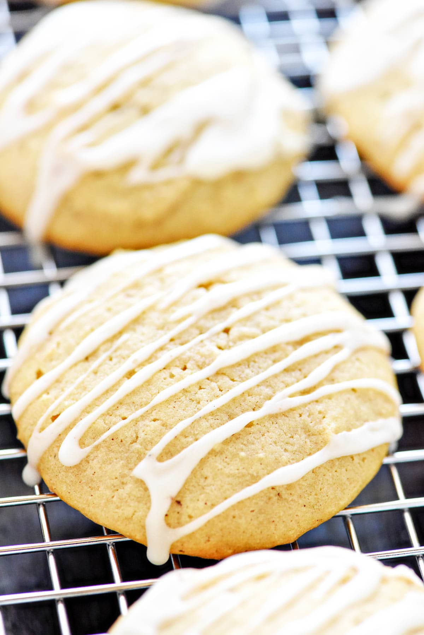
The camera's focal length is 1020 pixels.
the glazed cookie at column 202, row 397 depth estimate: 17.5 centimetres
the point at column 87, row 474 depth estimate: 17.4 centimetres
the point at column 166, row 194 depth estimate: 20.7 centimetres
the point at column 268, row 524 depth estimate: 17.3 centimetres
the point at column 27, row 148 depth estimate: 20.7 centimetres
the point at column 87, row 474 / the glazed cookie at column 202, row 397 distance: 2.4 centimetres
